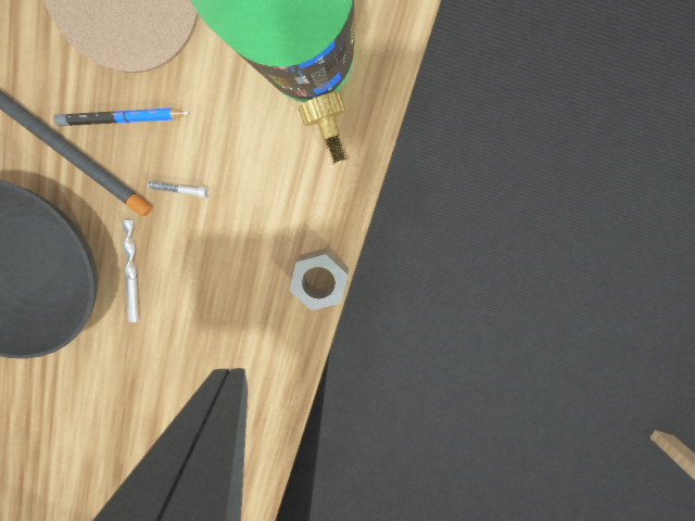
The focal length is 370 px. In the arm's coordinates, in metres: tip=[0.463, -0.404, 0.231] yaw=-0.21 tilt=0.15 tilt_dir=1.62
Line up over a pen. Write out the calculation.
Pen: pixel (73, 154)
Going straight down, the gripper lands at: (301, 251)
Gap right in the image ~ -0.152 m
Gap up in the image ~ 0.074 m
Image right, in the arm's axes = (cos(yaw), sin(yaw)) = (cos(-0.21), sin(-0.21)) = (0.978, -0.208)
Image up, in the arm's axes = (-sin(yaw), cos(yaw)) = (0.208, 0.978)
Move = gap right * image right + gap up * image up = -0.152 * (0.978, -0.208) + 0.074 * (0.208, 0.978) = (-0.133, 0.104) m
Goal = tip + move = (0.463, -0.404) + (-0.133, 0.104) = (0.330, -0.300) m
Length of the move = sqrt((-0.133)**2 + 0.104**2) = 0.169 m
Already lined up (within 0.02 m)? 0.169 >= 0.02, so no
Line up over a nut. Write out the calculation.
Nut: pixel (319, 294)
Going straight down, the gripper lands at: (301, 251)
Gap right in the image ~ 0.015 m
Gap up in the image ~ -0.031 m
Image right, in the arm's axes = (cos(yaw), sin(yaw)) = (cos(-0.21), sin(-0.21)) = (0.978, -0.208)
Image up, in the arm's axes = (-sin(yaw), cos(yaw)) = (0.208, 0.978)
Move = gap right * image right + gap up * image up = 0.015 * (0.978, -0.208) + (-0.031) * (0.208, 0.978) = (0.008, -0.033) m
Goal = tip + move = (0.463, -0.404) + (0.008, -0.033) = (0.471, -0.437) m
Length of the move = sqrt(0.008**2 + (-0.033)**2) = 0.034 m
Already lined up (within 0.02 m)? 0.034 >= 0.02, so no
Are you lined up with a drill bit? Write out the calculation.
Drill bit: pixel (130, 272)
Going straight down, the gripper lands at: (301, 251)
Gap right in the image ~ -0.130 m
Gap up in the image ~ -0.013 m
Image right, in the arm's axes = (cos(yaw), sin(yaw)) = (cos(-0.21), sin(-0.21)) = (0.978, -0.208)
Image up, in the arm's axes = (-sin(yaw), cos(yaw)) = (0.208, 0.978)
Move = gap right * image right + gap up * image up = -0.130 * (0.978, -0.208) + (-0.013) * (0.208, 0.978) = (-0.130, 0.014) m
Goal = tip + move = (0.463, -0.404) + (-0.130, 0.014) = (0.333, -0.390) m
Length of the move = sqrt((-0.130)**2 + 0.014**2) = 0.131 m
Lined up (within 0.02 m)? 0.131 >= 0.02, so no
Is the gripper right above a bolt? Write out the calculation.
Bolt: pixel (326, 122)
Going straight down, the gripper lands at: (301, 251)
Gap right in the image ~ 0.024 m
Gap up in the image ~ 0.091 m
Image right, in the arm's axes = (cos(yaw), sin(yaw)) = (cos(-0.21), sin(-0.21)) = (0.978, -0.208)
Image up, in the arm's axes = (-sin(yaw), cos(yaw)) = (0.208, 0.978)
Move = gap right * image right + gap up * image up = 0.024 * (0.978, -0.208) + 0.091 * (0.208, 0.978) = (0.042, 0.084) m
Goal = tip + move = (0.463, -0.404) + (0.042, 0.084) = (0.505, -0.320) m
Length of the move = sqrt(0.042**2 + 0.084**2) = 0.094 m
Lined up (within 0.02 m)? 0.094 >= 0.02, so no
